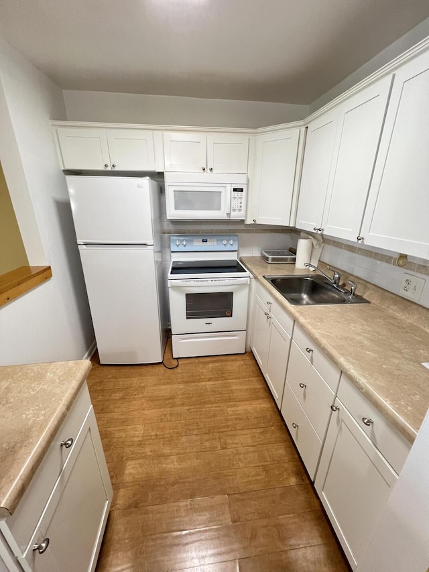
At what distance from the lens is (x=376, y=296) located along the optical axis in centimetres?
145

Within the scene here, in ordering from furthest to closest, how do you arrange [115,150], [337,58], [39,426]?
1. [115,150]
2. [337,58]
3. [39,426]

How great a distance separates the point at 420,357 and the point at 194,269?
176 centimetres

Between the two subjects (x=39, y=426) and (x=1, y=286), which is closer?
(x=39, y=426)

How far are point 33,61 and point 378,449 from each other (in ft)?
9.60

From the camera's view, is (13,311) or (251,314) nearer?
(13,311)

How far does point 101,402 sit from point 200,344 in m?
0.96

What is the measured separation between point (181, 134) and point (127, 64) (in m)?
0.55

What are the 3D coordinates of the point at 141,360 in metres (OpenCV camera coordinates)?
(-0.72, 0.73, 2.24)

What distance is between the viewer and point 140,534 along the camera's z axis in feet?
3.66

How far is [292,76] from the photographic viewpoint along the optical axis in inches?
69.6

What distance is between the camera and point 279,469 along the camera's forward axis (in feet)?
4.56

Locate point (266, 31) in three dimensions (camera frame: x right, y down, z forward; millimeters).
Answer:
(300, -1468, 1317)

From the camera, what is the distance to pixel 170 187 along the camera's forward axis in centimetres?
199

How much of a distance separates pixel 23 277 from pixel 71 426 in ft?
3.64

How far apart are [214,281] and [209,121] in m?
1.55

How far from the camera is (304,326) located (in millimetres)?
1202

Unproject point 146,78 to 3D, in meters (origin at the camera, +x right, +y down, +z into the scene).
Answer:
(-0.54, -1.64, 1.81)

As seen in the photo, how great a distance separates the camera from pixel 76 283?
217cm

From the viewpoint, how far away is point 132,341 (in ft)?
7.14

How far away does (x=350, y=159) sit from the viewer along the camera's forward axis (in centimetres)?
134

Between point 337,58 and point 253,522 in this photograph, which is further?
point 337,58

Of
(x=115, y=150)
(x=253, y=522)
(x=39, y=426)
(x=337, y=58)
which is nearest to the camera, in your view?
(x=39, y=426)
